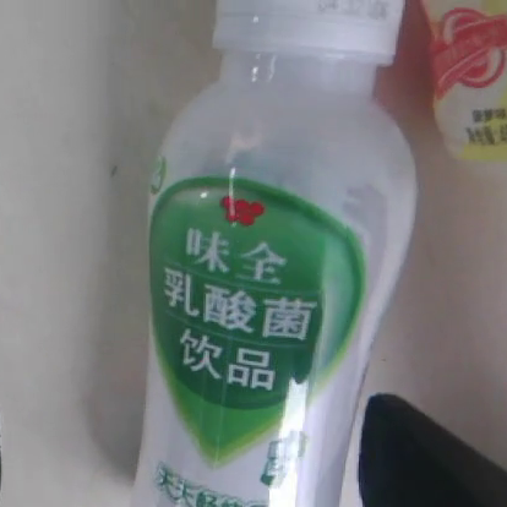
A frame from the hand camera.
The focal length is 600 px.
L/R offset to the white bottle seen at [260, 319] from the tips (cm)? right: 1.8
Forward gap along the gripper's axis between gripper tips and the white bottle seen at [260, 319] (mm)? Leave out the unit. 15
